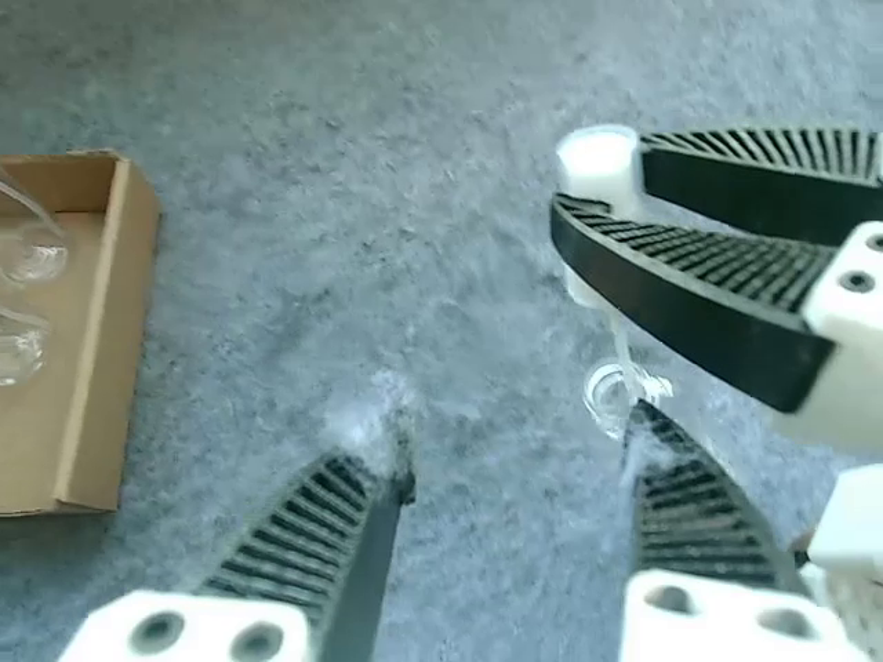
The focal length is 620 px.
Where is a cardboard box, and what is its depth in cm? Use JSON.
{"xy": [37, 410], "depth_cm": 27.1}
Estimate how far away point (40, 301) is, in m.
0.29
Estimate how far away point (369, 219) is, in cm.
30.2
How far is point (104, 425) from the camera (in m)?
0.24
